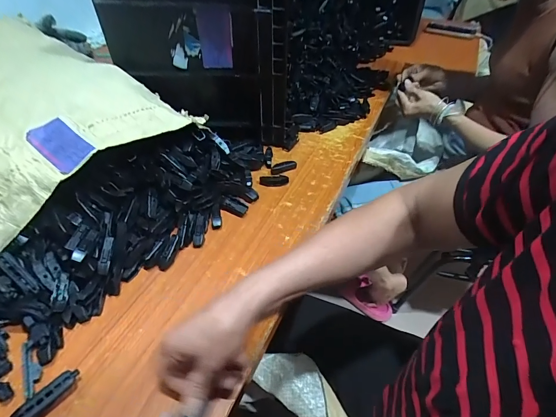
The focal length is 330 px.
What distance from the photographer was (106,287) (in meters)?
0.439

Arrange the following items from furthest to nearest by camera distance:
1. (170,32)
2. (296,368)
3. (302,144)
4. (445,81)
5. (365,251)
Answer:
(445,81) > (302,144) > (170,32) > (296,368) > (365,251)

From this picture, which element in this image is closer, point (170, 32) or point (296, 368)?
point (296, 368)

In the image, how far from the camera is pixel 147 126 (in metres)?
0.502

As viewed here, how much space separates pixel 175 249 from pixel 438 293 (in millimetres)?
879

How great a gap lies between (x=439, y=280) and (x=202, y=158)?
0.818 m

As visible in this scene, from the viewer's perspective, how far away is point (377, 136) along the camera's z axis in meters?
0.953

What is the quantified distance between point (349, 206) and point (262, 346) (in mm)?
442

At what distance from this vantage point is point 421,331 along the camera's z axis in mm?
1020

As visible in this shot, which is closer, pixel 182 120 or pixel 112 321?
pixel 112 321

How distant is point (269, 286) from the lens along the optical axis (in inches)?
13.21

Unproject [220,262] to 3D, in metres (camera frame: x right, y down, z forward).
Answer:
(-0.085, 0.079, 0.486)

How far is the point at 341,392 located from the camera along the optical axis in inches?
18.07

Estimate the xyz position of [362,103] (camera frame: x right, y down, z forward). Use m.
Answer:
(0.202, -0.253, 0.796)

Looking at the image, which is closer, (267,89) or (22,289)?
(22,289)

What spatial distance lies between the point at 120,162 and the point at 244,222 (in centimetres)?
21.3

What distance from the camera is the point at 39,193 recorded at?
423 millimetres

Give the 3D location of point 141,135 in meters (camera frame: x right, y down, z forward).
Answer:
(-0.201, -0.108, 0.489)

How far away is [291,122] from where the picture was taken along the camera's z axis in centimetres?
70.9

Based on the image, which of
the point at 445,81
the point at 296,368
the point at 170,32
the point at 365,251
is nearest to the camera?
the point at 365,251

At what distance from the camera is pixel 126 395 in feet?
1.191

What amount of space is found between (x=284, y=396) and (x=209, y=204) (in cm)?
30.5

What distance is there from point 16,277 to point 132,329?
0.498 feet
